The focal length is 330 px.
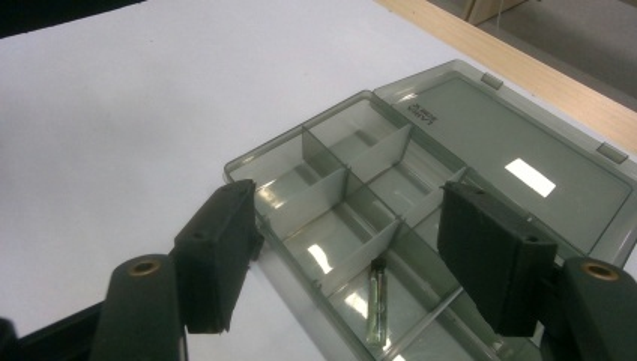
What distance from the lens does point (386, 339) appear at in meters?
0.19

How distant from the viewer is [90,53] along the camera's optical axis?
0.34m

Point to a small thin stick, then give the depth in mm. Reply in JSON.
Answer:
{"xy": [379, 300], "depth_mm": 201}

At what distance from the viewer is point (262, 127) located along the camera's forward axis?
0.29 meters

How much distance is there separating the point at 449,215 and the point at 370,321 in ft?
0.41

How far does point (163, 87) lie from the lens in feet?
1.02

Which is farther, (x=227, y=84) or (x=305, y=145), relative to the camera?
(x=227, y=84)

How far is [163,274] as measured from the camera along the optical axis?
0.206 ft

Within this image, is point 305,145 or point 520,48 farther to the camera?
point 520,48

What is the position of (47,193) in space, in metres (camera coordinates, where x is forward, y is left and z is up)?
(0.242, 0.202, -0.010)

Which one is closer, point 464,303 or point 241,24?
point 464,303

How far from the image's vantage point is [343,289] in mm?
205

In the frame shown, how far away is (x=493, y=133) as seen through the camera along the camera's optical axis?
28.3 centimetres

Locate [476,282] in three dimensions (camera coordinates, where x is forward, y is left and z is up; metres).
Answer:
(0.081, -0.040, -0.025)

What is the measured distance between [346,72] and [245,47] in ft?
0.38

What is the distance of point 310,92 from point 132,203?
181 millimetres

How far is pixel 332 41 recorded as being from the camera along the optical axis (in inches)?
14.33

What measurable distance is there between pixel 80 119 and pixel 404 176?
0.930 feet
